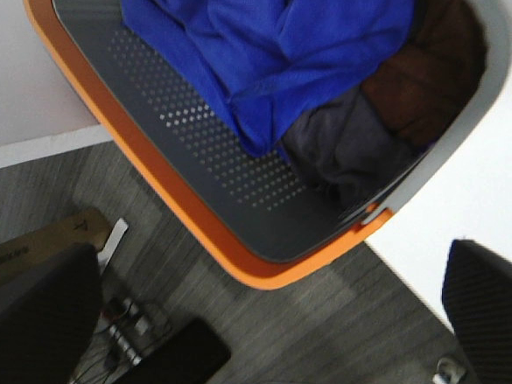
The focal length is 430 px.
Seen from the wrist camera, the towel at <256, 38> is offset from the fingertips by 1.0 cm left.
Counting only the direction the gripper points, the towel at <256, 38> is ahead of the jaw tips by 32.4 cm.
